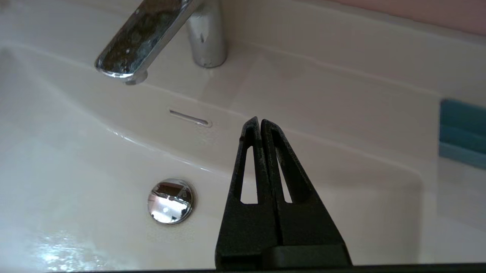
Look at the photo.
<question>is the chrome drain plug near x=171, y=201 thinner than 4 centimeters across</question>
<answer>no</answer>
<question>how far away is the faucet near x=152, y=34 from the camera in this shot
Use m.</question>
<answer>About 0.211 meters from the camera.</answer>
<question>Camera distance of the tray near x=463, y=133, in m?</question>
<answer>The camera is 0.317 meters from the tray near x=463, y=133.</answer>
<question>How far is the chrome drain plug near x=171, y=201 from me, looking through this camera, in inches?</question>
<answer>Estimated at 14.1 inches.</answer>
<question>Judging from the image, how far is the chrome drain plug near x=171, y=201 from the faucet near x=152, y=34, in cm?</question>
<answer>Best guess: 23.7 centimeters.</answer>
